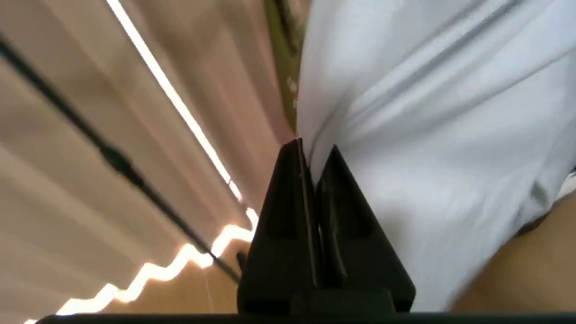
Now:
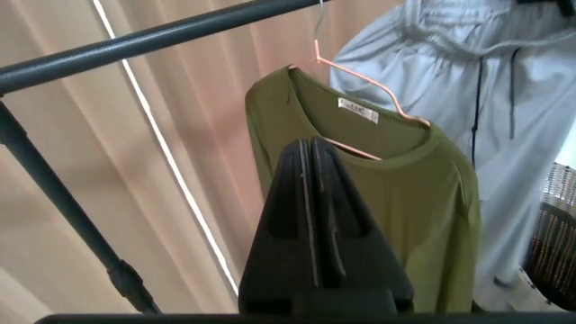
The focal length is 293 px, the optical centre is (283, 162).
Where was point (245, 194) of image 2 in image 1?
[237, 103]
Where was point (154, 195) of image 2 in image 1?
[148, 104]
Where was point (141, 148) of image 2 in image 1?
[126, 55]
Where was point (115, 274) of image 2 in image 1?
[105, 156]
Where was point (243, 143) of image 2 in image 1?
[228, 49]
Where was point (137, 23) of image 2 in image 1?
out of view
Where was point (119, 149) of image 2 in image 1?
[106, 58]
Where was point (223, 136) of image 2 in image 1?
[207, 41]
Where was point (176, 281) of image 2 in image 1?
[184, 186]
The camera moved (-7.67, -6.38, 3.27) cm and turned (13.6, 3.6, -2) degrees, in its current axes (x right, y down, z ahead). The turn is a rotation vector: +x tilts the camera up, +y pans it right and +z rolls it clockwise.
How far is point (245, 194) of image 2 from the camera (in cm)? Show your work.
Match in image 1: (237, 103)
Lens distortion: small
With the camera's turn undone = (237, 103) rotated by (-13.6, -3.6, 2) degrees = (220, 171)
Disparity in x = 220 − 245 = -25 px
Pixels from centre = 220 − 283 = -63 px
Depth = (focal length × move right − pixels from centre × move ahead) / disparity = (293 × (-7.67) − (-63) × 3.27) / (-25) = (-2247.31 − (-206.01)) / (-25) = -2041.3 / (-25) = 81.7 cm
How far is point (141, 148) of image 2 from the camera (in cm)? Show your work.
Match in image 1: (126, 55)
Lens distortion: small
With the camera's turn undone = (126, 55) rotated by (-13.6, -3.6, 2) degrees = (114, 121)
Disparity in x = 114 − 141 = -27 px
Pixels from centre = 114 − 283 = -169 px
Depth = (focal length × move right − pixels from centre × move ahead) / disparity = (293 × (-7.67) − (-169) × 3.27) / (-27) = (-2247.31 − (-552.63)) / (-27) = -1694.68 / (-27) = 62.8 cm
